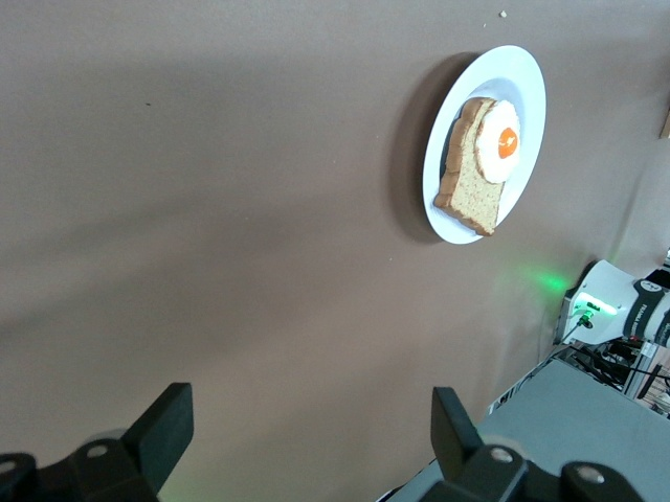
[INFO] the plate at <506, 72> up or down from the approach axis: up
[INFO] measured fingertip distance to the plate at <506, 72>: 16.3 inches
